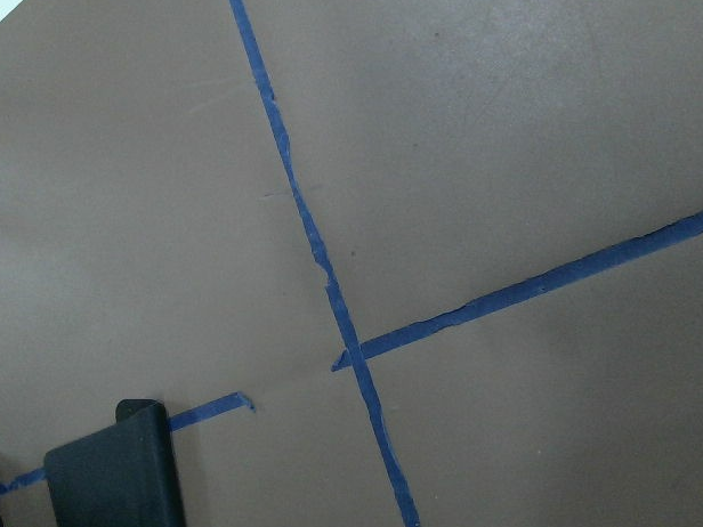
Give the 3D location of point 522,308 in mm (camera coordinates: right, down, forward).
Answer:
(91, 24, 284)

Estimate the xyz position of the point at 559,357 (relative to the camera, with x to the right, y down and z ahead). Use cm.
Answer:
(10.8, 4.9, 27.4)

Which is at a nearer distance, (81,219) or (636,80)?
(636,80)

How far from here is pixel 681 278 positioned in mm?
254

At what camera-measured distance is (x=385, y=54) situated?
0.325m

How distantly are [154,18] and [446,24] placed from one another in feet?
0.773

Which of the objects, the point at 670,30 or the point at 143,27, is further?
the point at 143,27

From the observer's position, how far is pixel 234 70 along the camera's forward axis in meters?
0.372

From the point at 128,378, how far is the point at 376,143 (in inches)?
10.11

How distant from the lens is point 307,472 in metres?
0.333

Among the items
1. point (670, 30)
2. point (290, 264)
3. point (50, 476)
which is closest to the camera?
point (670, 30)

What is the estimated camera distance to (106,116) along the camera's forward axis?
1.390 feet

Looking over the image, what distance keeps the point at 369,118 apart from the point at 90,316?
27.3 cm

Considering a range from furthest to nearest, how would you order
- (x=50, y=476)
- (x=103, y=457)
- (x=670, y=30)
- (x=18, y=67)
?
(x=18, y=67) → (x=50, y=476) → (x=103, y=457) → (x=670, y=30)

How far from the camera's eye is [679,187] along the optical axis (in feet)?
0.839

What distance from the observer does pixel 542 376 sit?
0.910ft

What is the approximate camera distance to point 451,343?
0.299 m

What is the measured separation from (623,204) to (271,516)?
281 mm

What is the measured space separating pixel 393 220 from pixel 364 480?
0.514ft

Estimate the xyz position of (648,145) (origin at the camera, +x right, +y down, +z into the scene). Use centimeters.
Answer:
(14.8, -5.9, 26.2)

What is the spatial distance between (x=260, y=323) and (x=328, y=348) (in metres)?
0.053

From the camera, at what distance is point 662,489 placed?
0.829 feet

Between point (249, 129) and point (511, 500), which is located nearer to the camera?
point (511, 500)
